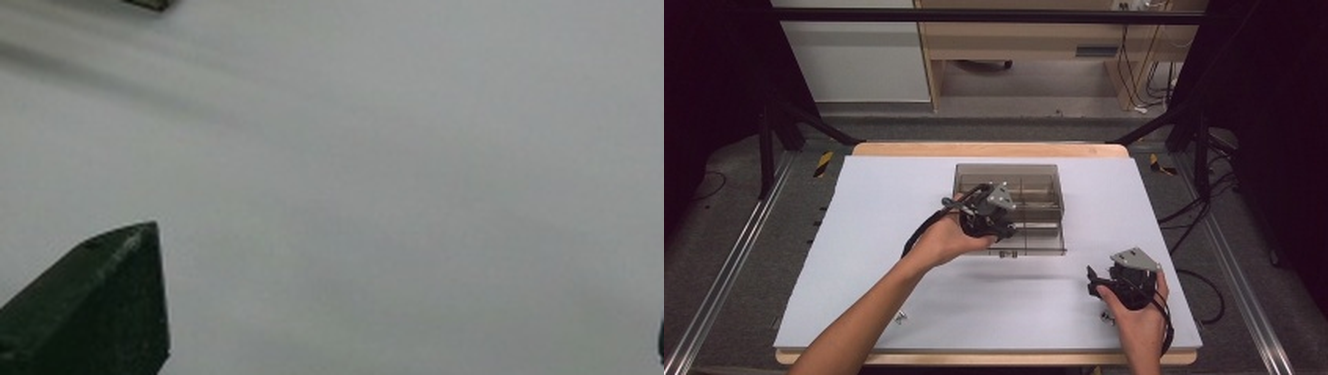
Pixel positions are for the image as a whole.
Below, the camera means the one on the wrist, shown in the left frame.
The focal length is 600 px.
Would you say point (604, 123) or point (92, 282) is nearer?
point (92, 282)

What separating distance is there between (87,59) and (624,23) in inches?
7.18

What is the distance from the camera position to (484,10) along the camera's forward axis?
21.0 centimetres

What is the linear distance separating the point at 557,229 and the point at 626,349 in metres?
0.034

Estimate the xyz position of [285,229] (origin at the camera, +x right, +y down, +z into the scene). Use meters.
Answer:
(-0.011, 0.011, 0.147)

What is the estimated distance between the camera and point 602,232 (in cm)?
15.7

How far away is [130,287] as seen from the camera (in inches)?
3.07

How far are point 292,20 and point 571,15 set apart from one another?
101mm

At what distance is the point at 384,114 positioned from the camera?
17.4 cm

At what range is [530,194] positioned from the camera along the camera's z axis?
16.2 cm

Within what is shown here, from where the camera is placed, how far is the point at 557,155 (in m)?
0.172

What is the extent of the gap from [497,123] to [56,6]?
137mm

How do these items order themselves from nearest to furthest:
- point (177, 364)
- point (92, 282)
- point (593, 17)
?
point (92, 282) < point (177, 364) < point (593, 17)

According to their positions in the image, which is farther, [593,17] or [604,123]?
[593,17]

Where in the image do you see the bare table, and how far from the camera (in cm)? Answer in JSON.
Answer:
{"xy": [494, 130], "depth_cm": 17.5}

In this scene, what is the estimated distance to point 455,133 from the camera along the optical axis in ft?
0.567

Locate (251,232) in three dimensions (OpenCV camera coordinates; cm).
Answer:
(-1.9, 1.1, 14.6)

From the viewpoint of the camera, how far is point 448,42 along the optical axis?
0.646 feet
